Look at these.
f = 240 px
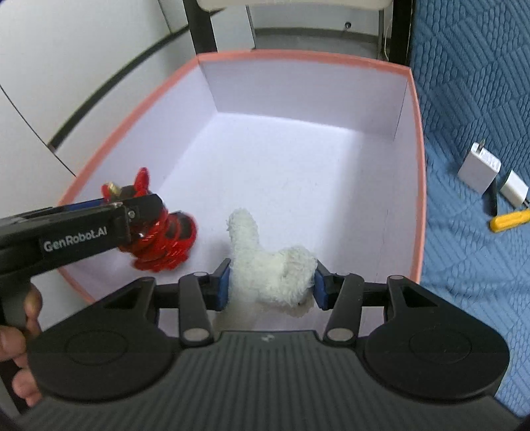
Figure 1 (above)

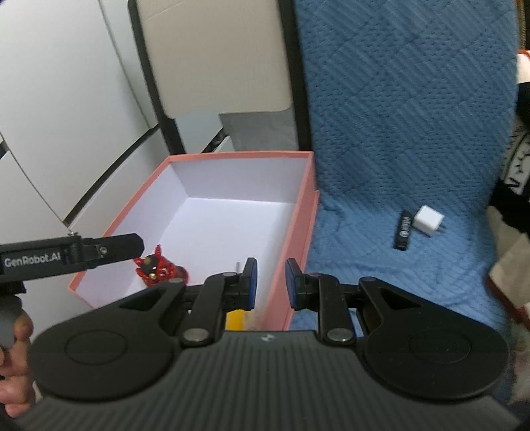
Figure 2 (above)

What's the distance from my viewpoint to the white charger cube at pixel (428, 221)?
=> Looks like 352 millimeters.
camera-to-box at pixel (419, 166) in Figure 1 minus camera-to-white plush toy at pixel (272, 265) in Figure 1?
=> 28 millimeters behind.
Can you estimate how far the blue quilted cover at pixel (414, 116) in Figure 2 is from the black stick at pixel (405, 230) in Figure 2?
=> They're about 188 millimeters apart.
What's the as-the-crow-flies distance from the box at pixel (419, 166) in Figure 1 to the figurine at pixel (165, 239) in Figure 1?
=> About 209 millimeters, straight-line.
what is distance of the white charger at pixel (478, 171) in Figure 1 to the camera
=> 235 millimeters, roughly.
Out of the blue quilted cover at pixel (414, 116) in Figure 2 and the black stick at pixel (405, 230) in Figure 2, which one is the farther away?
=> The black stick is the more distant one.
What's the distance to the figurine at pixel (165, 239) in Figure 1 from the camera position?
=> Depth: 196 millimeters.
